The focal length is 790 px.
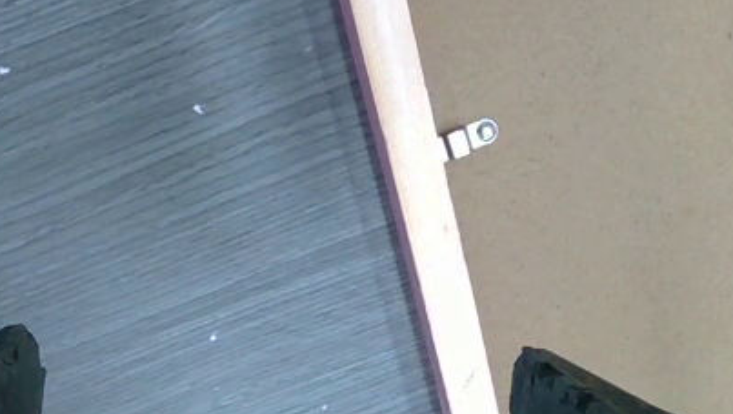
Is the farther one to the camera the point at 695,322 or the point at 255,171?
the point at 695,322

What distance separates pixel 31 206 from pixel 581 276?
173 mm

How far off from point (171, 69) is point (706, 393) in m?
0.21

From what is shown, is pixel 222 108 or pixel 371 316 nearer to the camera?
pixel 222 108

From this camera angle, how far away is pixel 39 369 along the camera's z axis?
0.14 meters

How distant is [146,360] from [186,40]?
4.00 inches

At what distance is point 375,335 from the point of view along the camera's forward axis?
0.26 metres

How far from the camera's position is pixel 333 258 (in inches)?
9.84

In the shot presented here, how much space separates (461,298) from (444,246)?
0.02 metres

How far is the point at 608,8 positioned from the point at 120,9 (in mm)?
140

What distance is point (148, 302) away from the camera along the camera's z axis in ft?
0.80

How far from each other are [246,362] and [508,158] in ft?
0.34

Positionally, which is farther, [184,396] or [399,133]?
[184,396]

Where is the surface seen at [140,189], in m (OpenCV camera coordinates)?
(-0.068, -0.005, 0.233)

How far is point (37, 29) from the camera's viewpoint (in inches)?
8.54

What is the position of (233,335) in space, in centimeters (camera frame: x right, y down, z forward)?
(-4.3, 4.2, 25.0)

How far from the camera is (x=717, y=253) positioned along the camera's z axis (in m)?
0.26

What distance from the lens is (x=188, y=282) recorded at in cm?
24.3

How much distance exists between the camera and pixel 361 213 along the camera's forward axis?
24.8 centimetres

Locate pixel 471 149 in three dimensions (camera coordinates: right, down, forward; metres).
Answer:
(0.031, -0.017, 0.241)

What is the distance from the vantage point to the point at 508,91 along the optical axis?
0.24 metres
